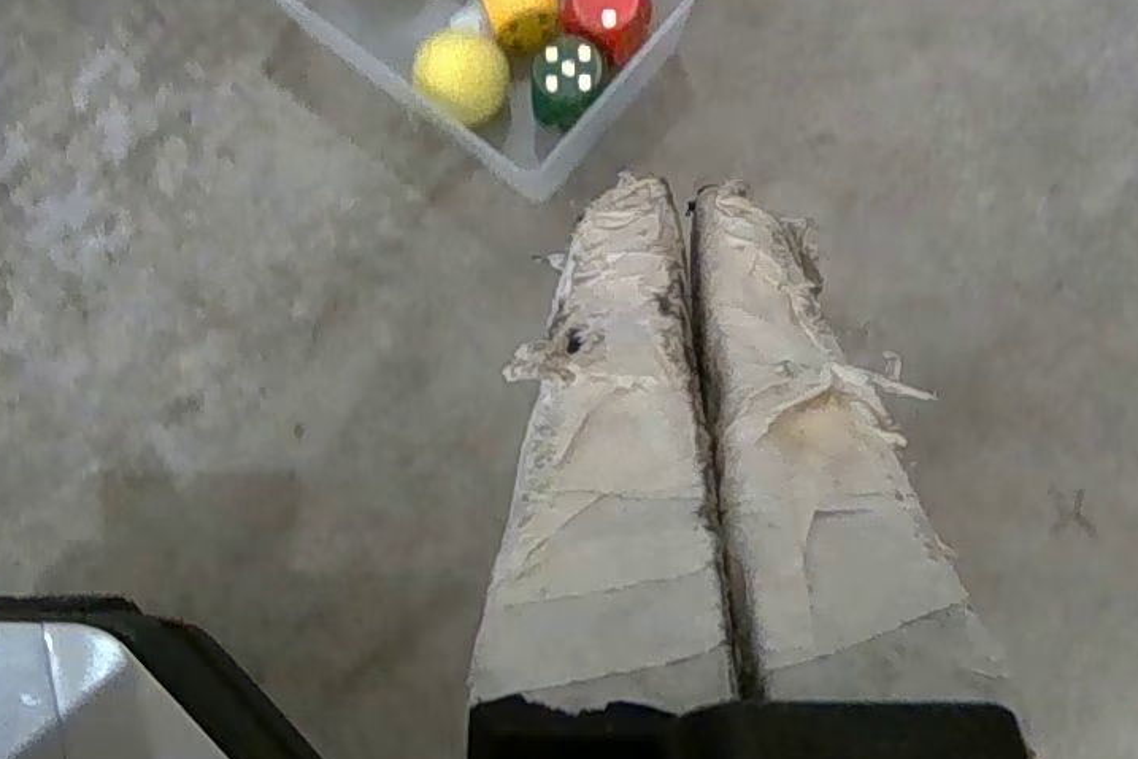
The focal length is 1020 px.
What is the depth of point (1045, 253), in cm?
67.0
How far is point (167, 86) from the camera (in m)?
0.735
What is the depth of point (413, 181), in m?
0.704
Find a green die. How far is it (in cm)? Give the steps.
Pixel: (572, 72)
Edge pixels: (533, 109), (596, 46)
Span in pixels = √((596 - 533)² + (109 - 46)²) = 89 px
Physical span ≈ 5.8 cm
Distance = focal length × physical span / span in pixels = 1020 × 5.8 / 89 = 66.5 cm
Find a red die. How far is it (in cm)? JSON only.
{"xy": [608, 8], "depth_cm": 67.9}
